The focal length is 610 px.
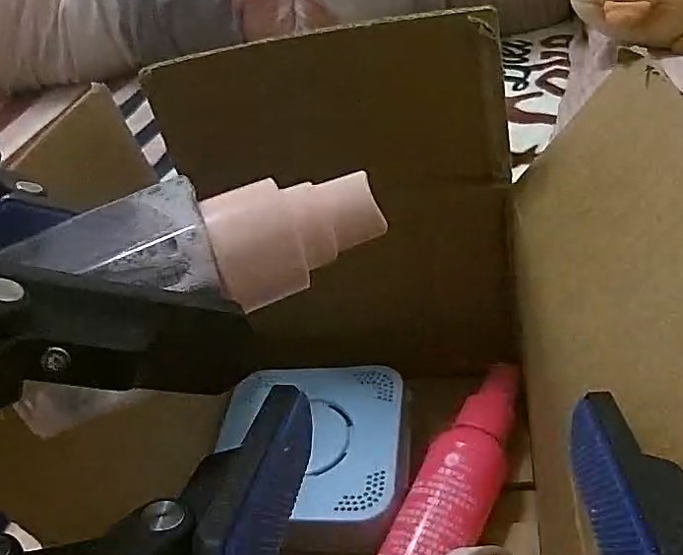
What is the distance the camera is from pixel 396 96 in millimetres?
202

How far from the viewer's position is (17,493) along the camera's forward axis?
146 millimetres

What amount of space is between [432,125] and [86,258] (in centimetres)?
13.5

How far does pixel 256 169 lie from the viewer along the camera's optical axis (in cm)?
22.8

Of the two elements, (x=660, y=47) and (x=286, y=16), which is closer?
(x=660, y=47)

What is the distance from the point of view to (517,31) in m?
0.63

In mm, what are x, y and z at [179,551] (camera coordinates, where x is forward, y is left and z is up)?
(75, 23, -37)

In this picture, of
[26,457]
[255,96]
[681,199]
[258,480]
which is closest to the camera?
[258,480]

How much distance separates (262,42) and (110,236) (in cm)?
10.9

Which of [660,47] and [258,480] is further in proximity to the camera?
[660,47]

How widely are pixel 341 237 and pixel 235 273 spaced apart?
2.4 cm

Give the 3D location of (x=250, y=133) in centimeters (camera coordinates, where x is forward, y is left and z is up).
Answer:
(21.8, 3.4, 5.2)

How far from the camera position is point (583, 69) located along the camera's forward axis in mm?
491

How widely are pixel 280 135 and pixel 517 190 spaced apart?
0.289ft

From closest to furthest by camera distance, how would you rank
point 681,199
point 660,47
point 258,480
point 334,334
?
point 258,480
point 681,199
point 334,334
point 660,47

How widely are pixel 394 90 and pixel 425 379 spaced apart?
14.6cm

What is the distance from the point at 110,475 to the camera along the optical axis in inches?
7.35

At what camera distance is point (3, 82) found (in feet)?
2.44

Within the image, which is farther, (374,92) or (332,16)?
(332,16)

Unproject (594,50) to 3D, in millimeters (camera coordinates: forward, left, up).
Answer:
(479, -221, 203)

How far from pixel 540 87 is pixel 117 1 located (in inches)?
19.68

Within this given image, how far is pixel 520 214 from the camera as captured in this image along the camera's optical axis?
0.20m

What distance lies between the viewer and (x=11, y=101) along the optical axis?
77.9 cm
